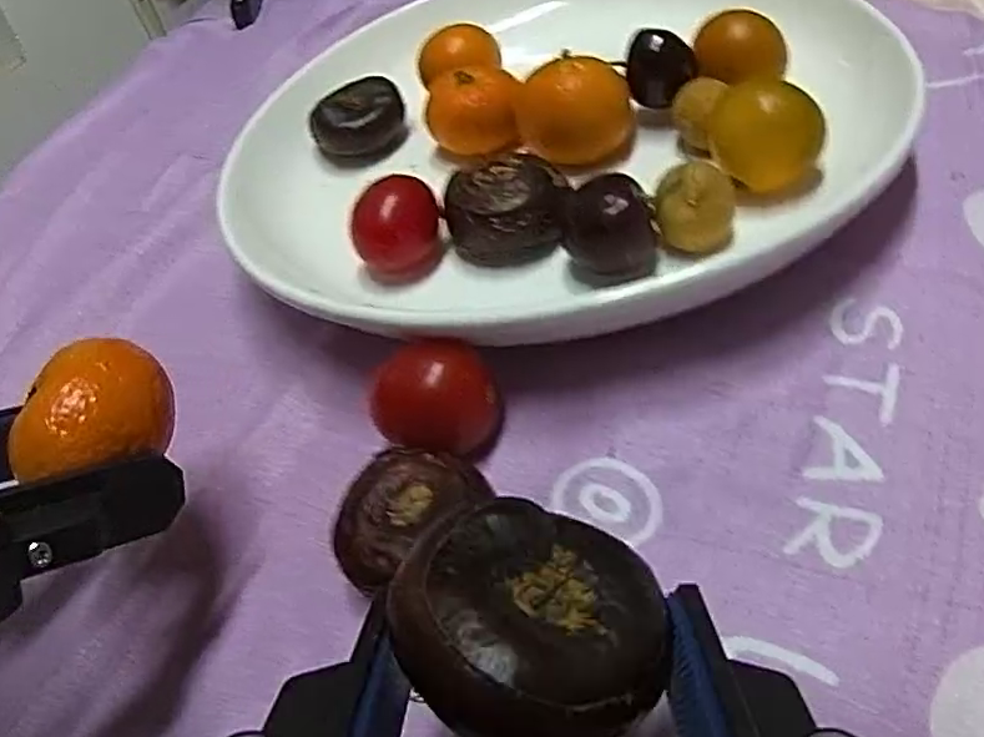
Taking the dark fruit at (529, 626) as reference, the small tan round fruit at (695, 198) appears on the right side in the photo.
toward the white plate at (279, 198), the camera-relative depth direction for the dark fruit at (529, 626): farther
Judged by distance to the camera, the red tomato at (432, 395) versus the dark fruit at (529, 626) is farther.
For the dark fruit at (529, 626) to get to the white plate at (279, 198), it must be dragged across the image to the left.
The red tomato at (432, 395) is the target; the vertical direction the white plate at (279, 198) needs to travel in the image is down.
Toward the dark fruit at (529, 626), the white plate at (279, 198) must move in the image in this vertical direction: down.
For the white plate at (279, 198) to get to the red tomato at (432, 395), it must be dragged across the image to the right.
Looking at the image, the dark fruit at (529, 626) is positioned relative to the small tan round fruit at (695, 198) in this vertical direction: down.
